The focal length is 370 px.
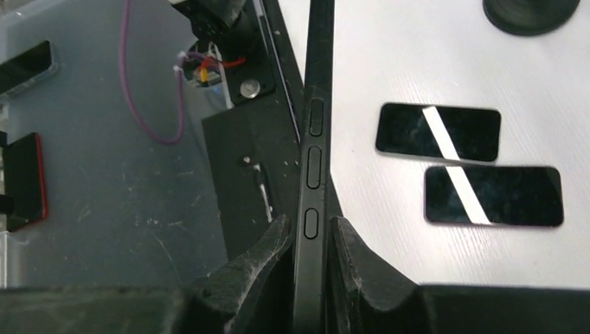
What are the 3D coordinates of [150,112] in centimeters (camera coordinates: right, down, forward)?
(-22.9, -8.7, 60.8)

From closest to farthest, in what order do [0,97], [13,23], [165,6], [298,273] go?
[298,273] → [165,6] → [0,97] → [13,23]

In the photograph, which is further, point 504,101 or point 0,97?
point 0,97

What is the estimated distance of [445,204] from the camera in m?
0.43

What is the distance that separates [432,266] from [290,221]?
1.156ft

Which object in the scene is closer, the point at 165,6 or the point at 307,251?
the point at 307,251

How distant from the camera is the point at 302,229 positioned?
0.306 ft

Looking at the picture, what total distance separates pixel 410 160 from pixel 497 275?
16.4 centimetres

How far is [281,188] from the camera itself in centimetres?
50.3

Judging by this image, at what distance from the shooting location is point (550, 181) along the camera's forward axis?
1.304 feet

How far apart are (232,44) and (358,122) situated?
0.21 meters

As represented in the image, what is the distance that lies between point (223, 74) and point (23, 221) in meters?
0.40

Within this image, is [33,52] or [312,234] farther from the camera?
[33,52]

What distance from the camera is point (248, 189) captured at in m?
0.52

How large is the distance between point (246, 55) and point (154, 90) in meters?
0.17

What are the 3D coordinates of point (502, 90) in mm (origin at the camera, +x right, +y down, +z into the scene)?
(258, -95, 447)

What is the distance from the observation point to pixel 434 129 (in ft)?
1.49

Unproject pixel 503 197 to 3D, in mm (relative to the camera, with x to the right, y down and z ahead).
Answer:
(238, 35, 408)

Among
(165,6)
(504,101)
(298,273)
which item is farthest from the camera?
(165,6)

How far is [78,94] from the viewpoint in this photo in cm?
66.7

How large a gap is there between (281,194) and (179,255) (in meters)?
0.17

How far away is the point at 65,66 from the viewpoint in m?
0.70

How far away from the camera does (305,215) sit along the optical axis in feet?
0.31
